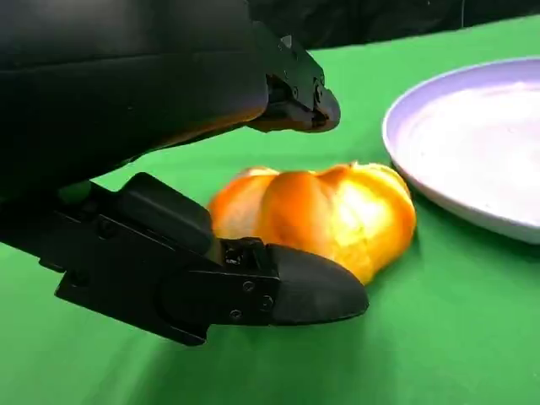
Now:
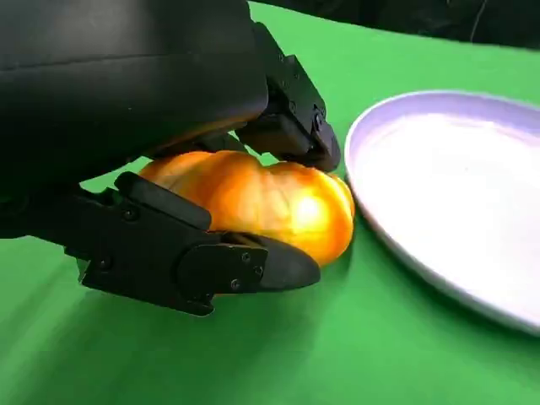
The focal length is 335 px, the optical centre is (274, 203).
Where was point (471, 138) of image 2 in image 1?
[504, 102]
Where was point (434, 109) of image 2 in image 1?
[458, 86]
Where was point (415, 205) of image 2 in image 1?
[474, 174]
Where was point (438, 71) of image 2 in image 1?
[445, 58]
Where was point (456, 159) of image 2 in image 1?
[498, 124]
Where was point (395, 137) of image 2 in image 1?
[429, 122]
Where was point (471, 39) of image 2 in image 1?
[463, 27]
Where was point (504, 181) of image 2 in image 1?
out of view
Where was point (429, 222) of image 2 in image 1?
[495, 185]
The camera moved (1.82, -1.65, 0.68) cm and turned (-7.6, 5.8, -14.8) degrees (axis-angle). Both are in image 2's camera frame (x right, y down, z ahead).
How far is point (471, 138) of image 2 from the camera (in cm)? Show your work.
Match in image 1: (504, 102)
Lens distortion: small
Without the rotation = (504, 102) rotated by (7.6, -5.8, 14.8) degrees = (487, 118)
Disparity in y = 118 − 138 = -20 px
Pixels from centre = 118 − 203 = -85 px
Depth = (focal length × move down − pixels from centre × move ahead) / disparity = (335 × (-1.65) − (-85) × 0.68) / (-20) = (-552.75 − (-57.8)) / (-20) = -494.95 / (-20) = 24.7 cm
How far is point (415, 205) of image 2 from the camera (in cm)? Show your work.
Match in image 1: (474, 174)
Lens distortion: small
Without the rotation = (474, 174) rotated by (7.6, -5.8, 14.8) degrees = (439, 178)
Disparity in y = 178 − 205 = -27 px
Pixels from centre = 178 − 203 = -25 px
Depth = (focal length × move down − pixels from centre × move ahead) / disparity = (335 × (-1.65) − (-25) × 0.68) / (-27) = (-552.75 − (-17)) / (-27) = -535.75 / (-27) = 19.8 cm
